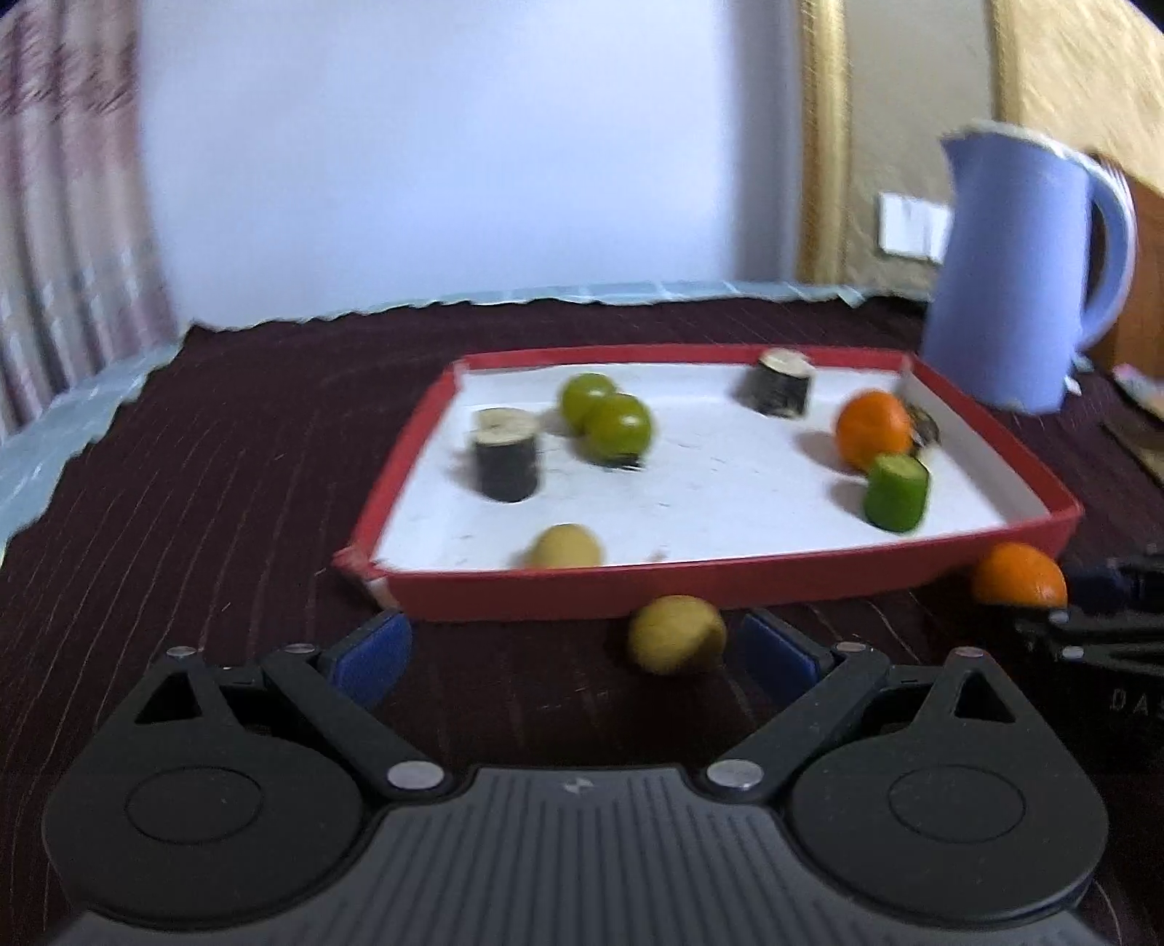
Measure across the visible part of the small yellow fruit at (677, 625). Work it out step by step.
Real size: about 2.5 cm
Opposite edges: (677, 595), (677, 673)
Size in the image = 673 - 595 = 78 px
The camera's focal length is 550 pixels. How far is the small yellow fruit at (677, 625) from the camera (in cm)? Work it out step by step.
Distance = focal length * real size / size in the image = 550 * 2.5 / 78 = 17.6 cm
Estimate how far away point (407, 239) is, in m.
0.827
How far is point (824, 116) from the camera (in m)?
0.572
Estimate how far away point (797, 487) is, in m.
0.258
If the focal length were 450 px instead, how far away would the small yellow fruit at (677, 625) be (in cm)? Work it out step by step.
Distance = focal length * real size / size in the image = 450 * 2.5 / 78 = 14.4 cm
